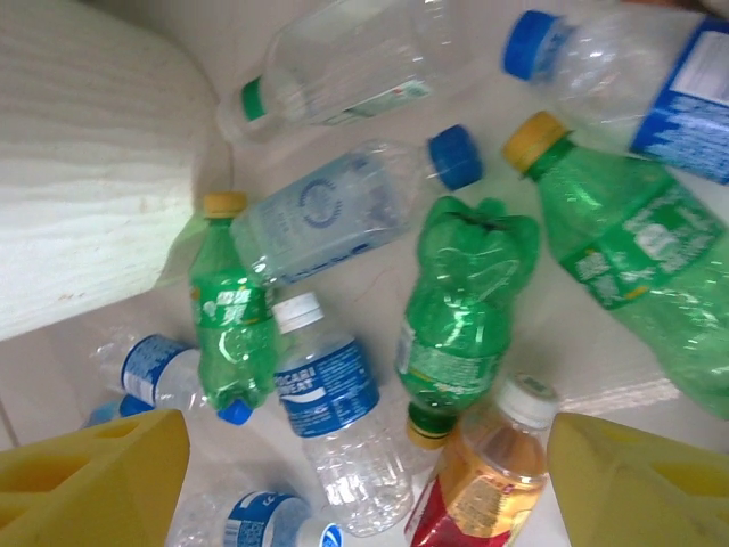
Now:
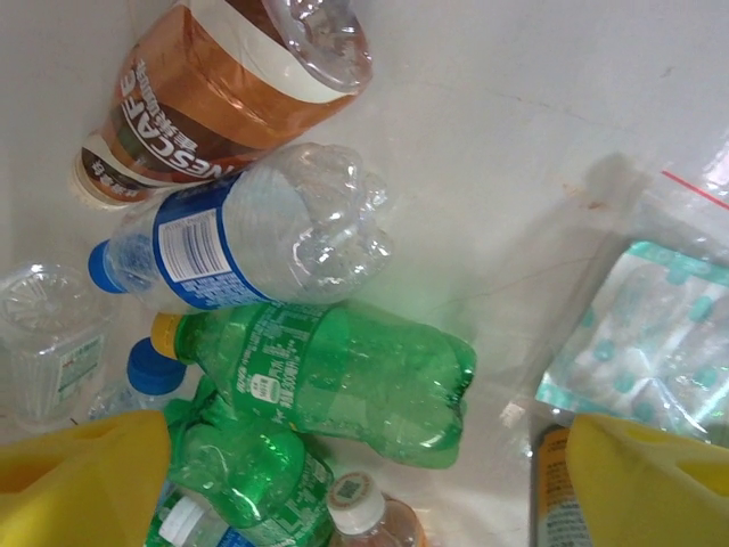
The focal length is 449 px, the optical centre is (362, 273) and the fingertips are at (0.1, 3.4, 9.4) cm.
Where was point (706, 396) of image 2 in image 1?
out of view
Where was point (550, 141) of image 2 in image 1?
out of view
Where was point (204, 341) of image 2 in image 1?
[567, 169]
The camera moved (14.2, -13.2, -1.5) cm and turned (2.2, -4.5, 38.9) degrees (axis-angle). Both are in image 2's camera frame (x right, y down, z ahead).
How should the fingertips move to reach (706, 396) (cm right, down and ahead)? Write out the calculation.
Same point in image 1: out of view, so can't triangulate
Estimated depth ~ 18.5 cm
Right of the camera ~ 14.4 cm
Down from the camera ~ 5.1 cm
Offset = (right, down, depth) - fingertips = (14.4, 5.1, 18.5) - (0.1, 3.4, 9.4) = (14.3, 1.7, 9.1) cm
Would closing now pinch that exact spot? no
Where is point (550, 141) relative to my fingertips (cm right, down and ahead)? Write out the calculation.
Same point in image 1: out of view, so can't triangulate
Estimated depth ~ 16.8 cm
Right of the camera = (x - centre x) * depth / focal length = (550 - 362) * 16.8 / 449 = 7.0 cm
Down from the camera = (y - centre y) * depth / focal length = (141 - 273) * 16.8 / 449 = -4.9 cm
Offset = (right, down, depth) - fingertips = (7.0, -4.9, 16.8) - (0.1, 3.4, 9.4) = (6.9, -8.3, 7.4) cm
Would closing now pinch that exact spot? no
